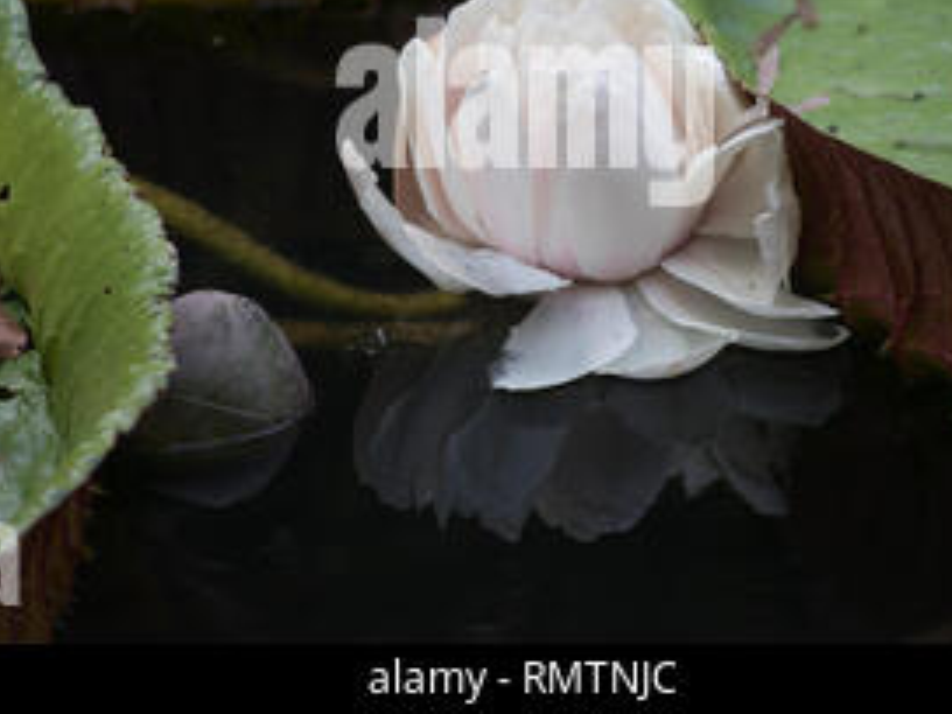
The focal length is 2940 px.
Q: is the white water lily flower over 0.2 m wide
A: yes
